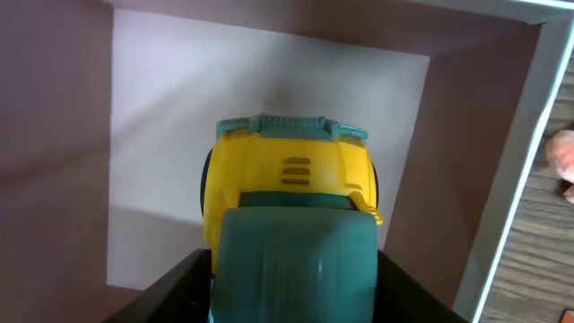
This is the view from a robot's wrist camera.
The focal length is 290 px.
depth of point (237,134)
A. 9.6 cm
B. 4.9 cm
A

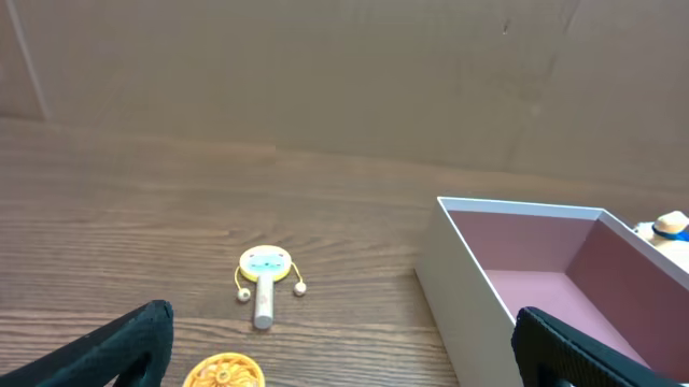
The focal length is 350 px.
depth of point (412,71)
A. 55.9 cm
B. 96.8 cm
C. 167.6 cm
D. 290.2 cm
A

